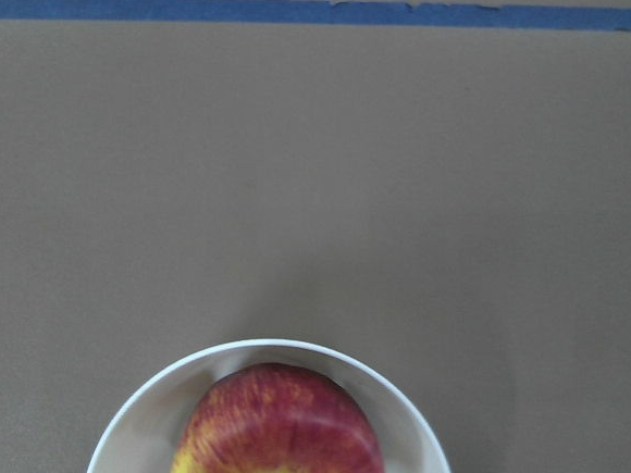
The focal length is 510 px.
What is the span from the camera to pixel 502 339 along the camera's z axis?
0.21m

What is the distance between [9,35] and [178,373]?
0.502 ft

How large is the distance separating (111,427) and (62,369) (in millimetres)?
56

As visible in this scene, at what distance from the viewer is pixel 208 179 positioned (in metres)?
0.20

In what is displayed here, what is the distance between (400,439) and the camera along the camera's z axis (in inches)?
7.44

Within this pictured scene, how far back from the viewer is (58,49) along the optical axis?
0.20 metres

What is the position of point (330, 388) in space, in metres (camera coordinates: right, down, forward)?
(0.005, 0.054, 0.178)

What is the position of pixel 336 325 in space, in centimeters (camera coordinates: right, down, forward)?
(0.9, 3.6, 20.6)

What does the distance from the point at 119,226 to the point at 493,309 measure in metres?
0.16

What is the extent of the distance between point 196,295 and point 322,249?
5.4cm

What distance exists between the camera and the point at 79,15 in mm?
203

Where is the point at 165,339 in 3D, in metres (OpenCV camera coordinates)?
(-0.061, 0.042, 0.205)

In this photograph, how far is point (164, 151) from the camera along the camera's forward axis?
0.20 meters

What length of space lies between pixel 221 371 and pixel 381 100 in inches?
4.86

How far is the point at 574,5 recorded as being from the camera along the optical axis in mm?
208

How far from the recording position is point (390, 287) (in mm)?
207

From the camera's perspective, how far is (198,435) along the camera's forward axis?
0.17 m

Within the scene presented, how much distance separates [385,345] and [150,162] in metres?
0.12
